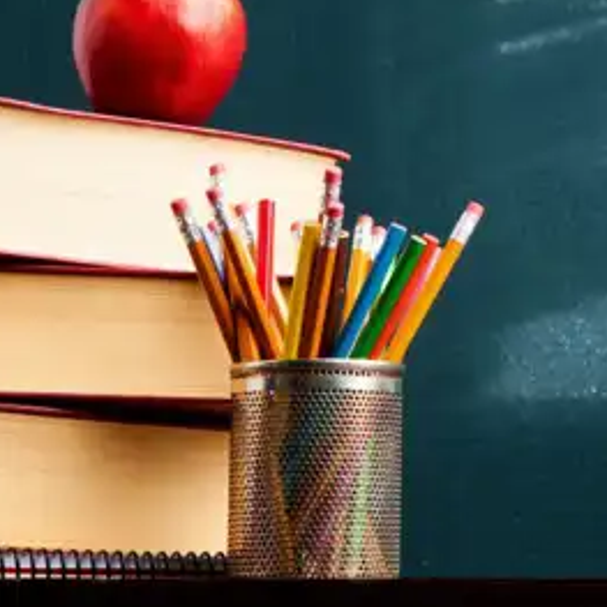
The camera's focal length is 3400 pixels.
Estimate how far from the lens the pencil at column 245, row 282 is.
Maybe 1.53m.
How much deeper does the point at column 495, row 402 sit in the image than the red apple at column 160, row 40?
By about 0.43m.
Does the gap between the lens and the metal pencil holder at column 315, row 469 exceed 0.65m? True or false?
true
